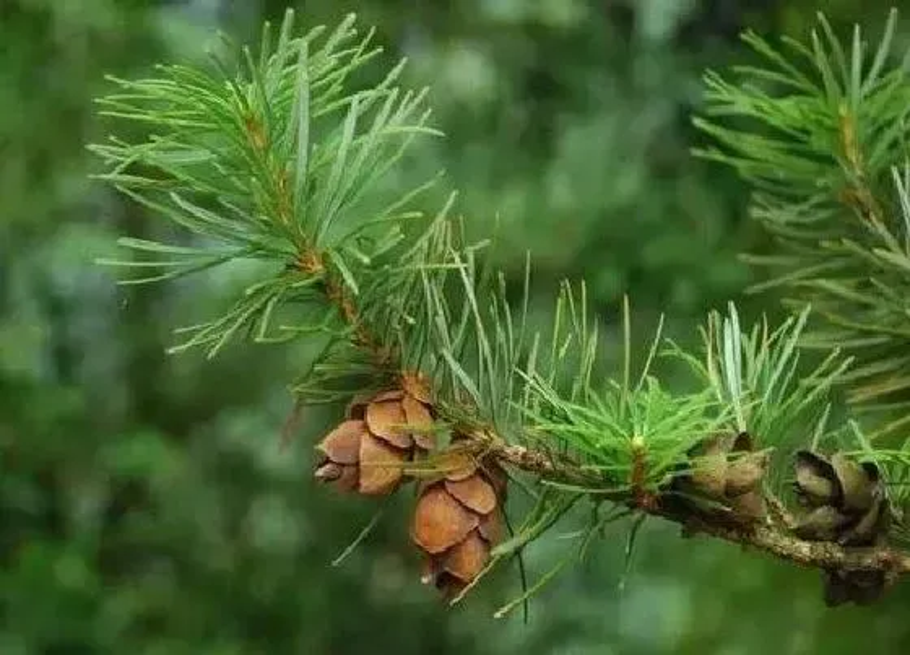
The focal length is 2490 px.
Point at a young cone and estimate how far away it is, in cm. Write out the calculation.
Location: (459, 524)
Edge pixels: (442, 594), (476, 462)
Size in the image = sqrt((476 - 442)^2 + (594 - 462)^2) = 136 px
True size: about 2.3 cm
Depth = focal length * true size / size in the image = 2490 * 2.3 / 136 = 42.1 cm
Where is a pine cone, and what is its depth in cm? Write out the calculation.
Location: (842, 519)
Edge pixels: (829, 457), (862, 603)
Size in the image = sqrt((862 - 829)^2 + (603 - 457)^2) = 150 px
True size: about 2.5 cm
Depth = focal length * true size / size in the image = 2490 * 2.5 / 150 = 41.5 cm
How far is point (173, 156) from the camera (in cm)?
42.7
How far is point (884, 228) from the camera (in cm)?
52.4
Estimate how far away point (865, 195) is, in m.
0.538
